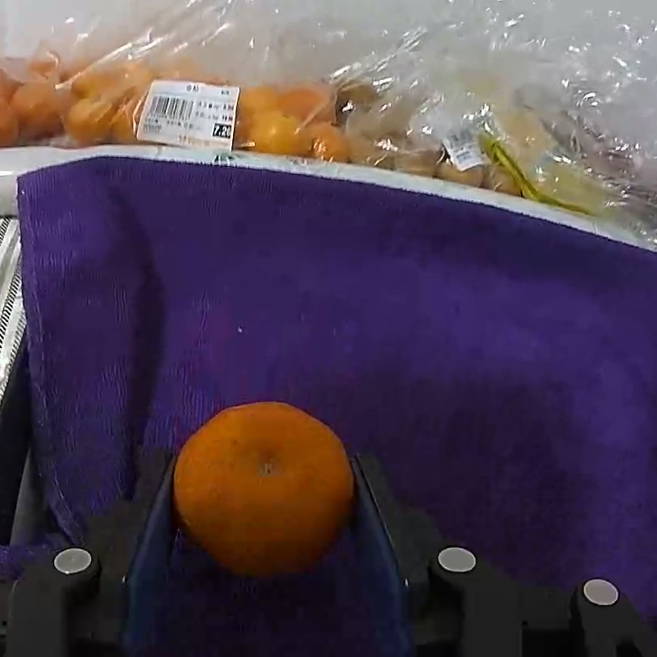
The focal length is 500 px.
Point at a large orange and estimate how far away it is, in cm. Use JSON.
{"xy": [264, 476], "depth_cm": 9.7}
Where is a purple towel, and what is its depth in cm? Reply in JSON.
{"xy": [524, 370], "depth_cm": 19.1}
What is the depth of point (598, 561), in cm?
13.4
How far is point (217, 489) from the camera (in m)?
0.096
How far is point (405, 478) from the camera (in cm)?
15.0
